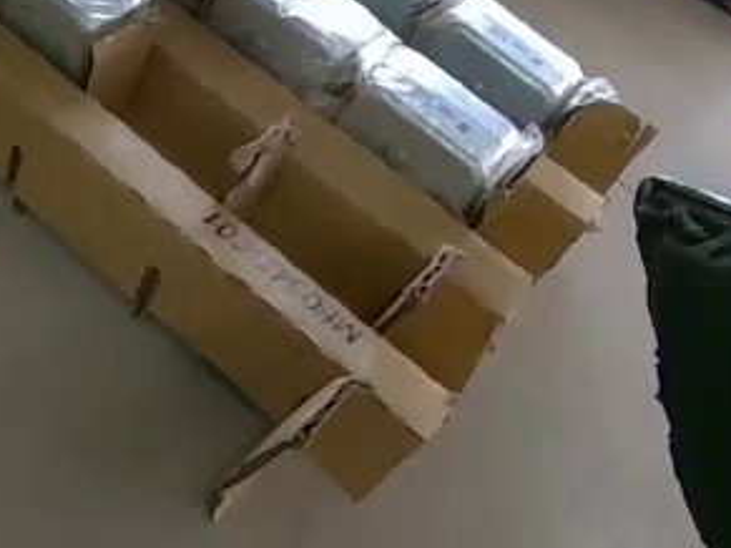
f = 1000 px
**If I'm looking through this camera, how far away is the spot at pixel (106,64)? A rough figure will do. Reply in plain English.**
Somewhere near 0.24 meters.

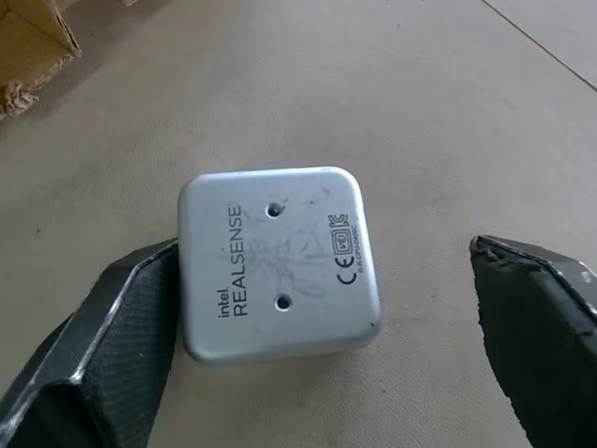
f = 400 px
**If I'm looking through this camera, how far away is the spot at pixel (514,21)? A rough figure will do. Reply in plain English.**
Somewhere near 0.16 meters.

